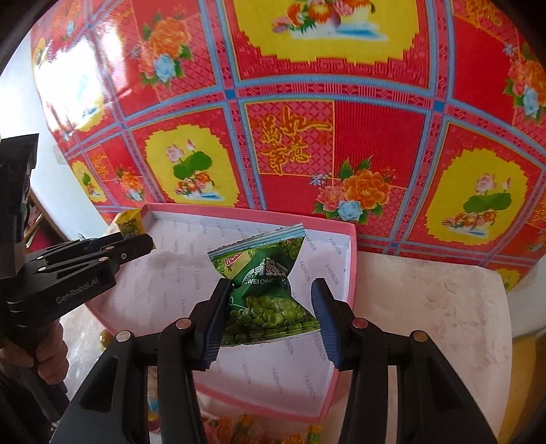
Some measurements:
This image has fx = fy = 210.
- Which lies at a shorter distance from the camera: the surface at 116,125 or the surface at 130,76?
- the surface at 130,76
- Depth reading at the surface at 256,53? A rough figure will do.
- 10 centimeters
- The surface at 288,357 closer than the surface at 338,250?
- yes
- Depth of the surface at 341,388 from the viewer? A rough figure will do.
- 12 centimeters
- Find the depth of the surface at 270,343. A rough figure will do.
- 15 centimeters
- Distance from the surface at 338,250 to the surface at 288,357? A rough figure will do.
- 11 centimeters
